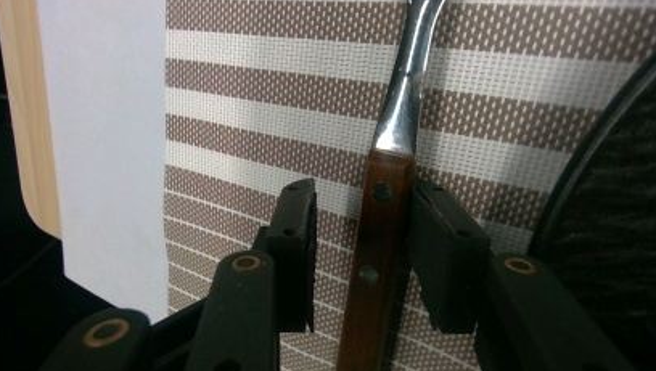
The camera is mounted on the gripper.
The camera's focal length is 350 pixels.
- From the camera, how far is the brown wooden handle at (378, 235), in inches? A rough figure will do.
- Estimated at 4 inches.
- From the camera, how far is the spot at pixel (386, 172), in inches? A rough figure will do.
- Estimated at 3 inches.
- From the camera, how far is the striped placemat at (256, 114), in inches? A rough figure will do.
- Estimated at 5 inches.
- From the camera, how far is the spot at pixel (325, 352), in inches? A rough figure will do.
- Estimated at 6 inches.
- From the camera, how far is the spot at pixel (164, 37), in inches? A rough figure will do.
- Estimated at 6 inches.
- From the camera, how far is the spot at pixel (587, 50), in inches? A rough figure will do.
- Estimated at 3 inches.
